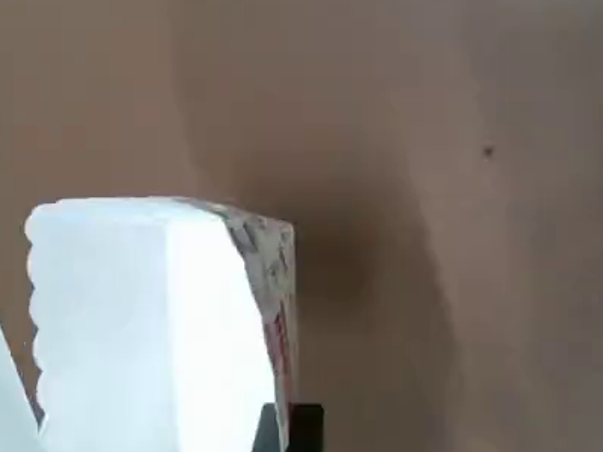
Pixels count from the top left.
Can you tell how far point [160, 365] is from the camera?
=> 191 mm
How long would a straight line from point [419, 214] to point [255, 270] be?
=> 83 mm
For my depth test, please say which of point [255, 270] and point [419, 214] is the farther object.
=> point [419, 214]
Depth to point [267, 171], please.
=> 226 mm
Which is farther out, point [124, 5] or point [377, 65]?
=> point [124, 5]
